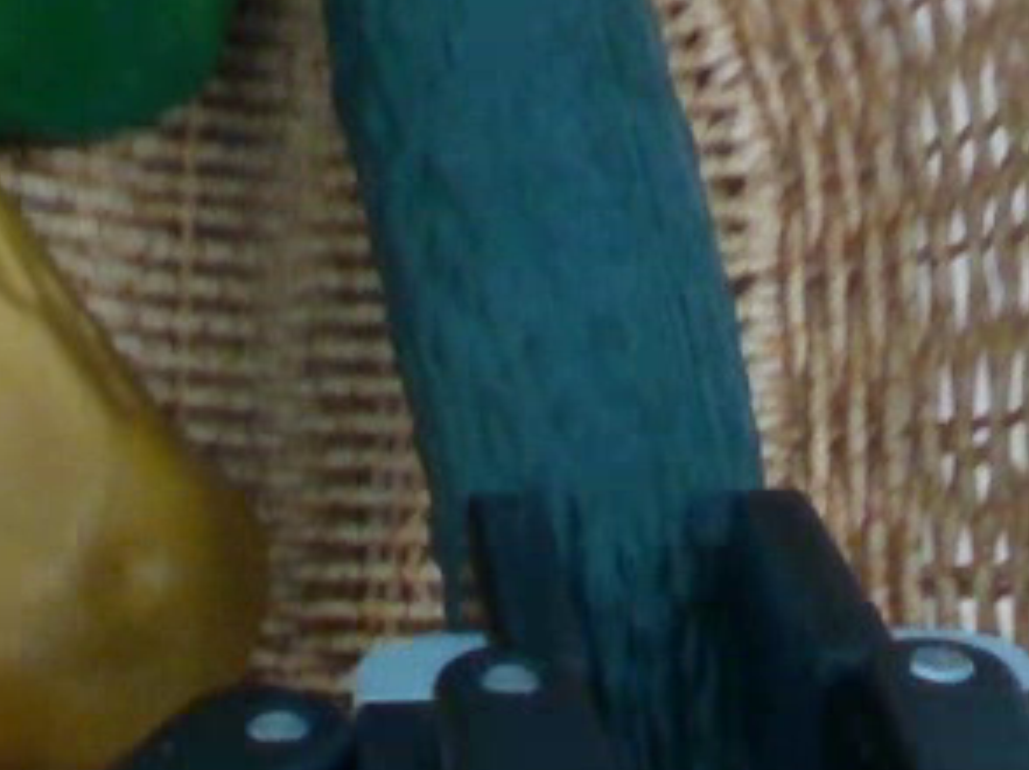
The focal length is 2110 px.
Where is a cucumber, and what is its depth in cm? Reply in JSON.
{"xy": [561, 309], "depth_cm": 20.6}
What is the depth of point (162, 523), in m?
0.243
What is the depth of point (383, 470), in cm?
29.2
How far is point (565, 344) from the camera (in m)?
0.205
